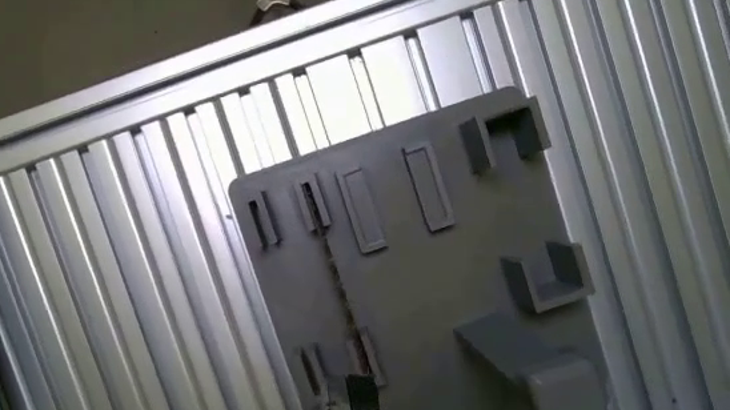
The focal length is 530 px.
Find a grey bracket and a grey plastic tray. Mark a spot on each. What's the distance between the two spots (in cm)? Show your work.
Grey bracket: pixel (536, 296), depth ≈ 31.8 cm
Grey plastic tray: pixel (429, 213), depth ≈ 34.7 cm
Gap across the image ≈ 7.8 cm
Depth gap = 34.7 − 31.8 = 2.9 cm
Total distance = √(gap across the image² + depth gap²) = √(7.8² + 2.9²) = 8.3 cm
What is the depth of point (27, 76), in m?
1.14
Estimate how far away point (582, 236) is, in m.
0.36
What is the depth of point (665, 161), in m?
0.35
